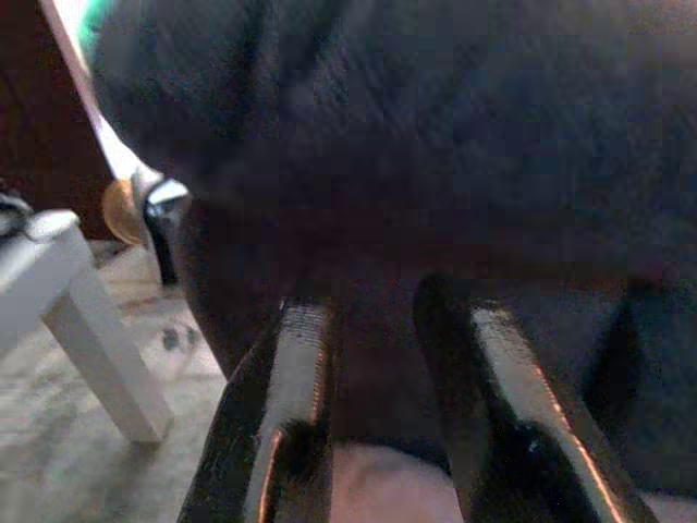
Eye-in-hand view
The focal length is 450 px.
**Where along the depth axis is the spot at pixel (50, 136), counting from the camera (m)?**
0.876 m

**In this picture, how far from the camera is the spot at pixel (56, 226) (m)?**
0.442 m

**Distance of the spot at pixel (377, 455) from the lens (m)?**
0.278 m

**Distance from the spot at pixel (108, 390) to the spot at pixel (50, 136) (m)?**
0.591 m

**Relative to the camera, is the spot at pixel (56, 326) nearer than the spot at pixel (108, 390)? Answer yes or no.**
yes

